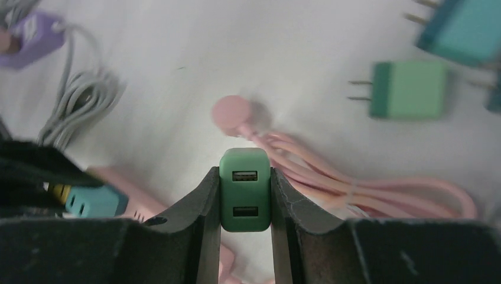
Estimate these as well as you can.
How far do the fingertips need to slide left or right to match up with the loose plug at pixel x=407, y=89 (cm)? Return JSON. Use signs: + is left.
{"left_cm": -11.2}
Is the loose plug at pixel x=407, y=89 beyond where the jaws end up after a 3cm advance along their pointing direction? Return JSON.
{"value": true}
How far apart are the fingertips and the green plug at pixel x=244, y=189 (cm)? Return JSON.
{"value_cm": 2.5}
